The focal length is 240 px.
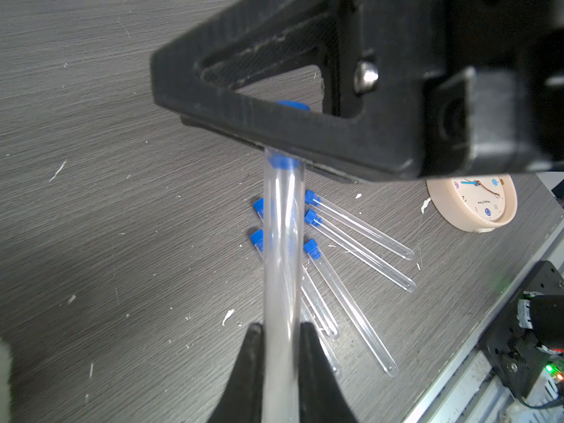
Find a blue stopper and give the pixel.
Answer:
[283, 161]

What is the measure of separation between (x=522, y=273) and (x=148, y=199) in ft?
1.709

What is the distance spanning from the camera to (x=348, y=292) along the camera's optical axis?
27.0 cm

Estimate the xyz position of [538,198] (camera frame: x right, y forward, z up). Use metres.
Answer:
(0.456, 0.433, 0.021)

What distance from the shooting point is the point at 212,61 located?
0.227ft

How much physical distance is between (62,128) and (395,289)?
1.331ft

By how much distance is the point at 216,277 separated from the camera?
0.779 ft

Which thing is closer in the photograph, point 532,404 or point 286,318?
point 286,318

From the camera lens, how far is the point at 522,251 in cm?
37.9

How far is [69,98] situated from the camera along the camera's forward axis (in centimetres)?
24.7

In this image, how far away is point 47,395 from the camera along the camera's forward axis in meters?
0.177

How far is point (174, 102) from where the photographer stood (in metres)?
0.065

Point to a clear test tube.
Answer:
(280, 256)

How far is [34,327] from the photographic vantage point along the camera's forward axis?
7.32 inches

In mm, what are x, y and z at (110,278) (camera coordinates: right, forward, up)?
(-156, 211, -57)

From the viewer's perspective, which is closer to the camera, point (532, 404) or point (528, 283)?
point (532, 404)

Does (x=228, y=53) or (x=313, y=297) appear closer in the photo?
(x=228, y=53)

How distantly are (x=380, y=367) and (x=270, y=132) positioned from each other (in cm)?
28.7

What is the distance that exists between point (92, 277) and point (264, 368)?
20.6cm
